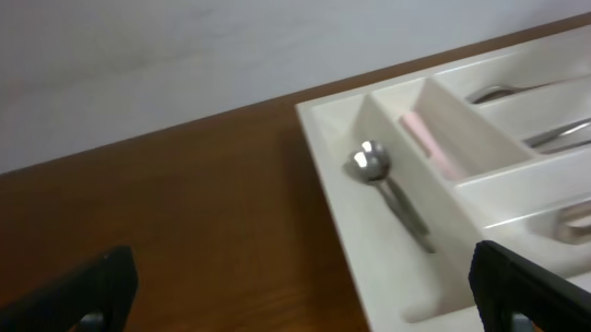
- the spoon at pixel (368, 163) left/right from fingers: Right: 67mm.
- camera range to the spoon at pixel (368, 163): 381mm.
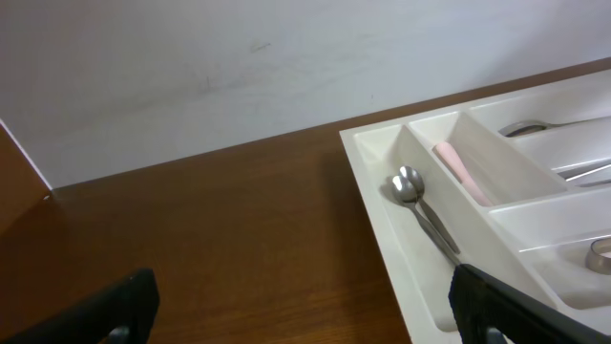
- the spoon at pixel (408, 172) left/right from fingers: Right: 123mm.
- camera range to the spoon at pixel (408, 172): 377mm.
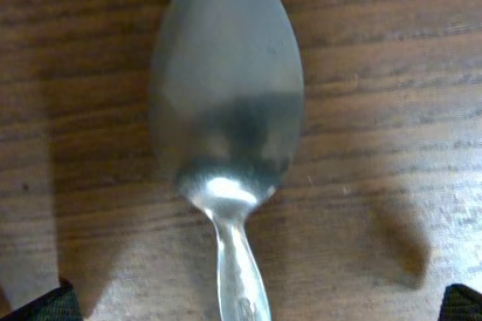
- the spoon left/right from fingers: Left: 6mm.
- camera range to the spoon: 73mm.
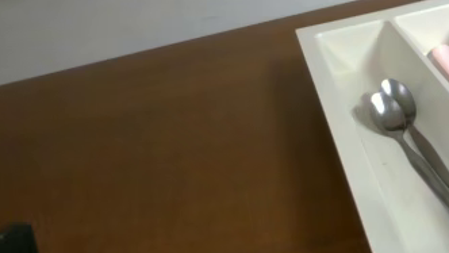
- the spoon at pixel (392, 88) left/right from fingers: Right: 122mm.
- camera range to the spoon at pixel (392, 88): 375mm.
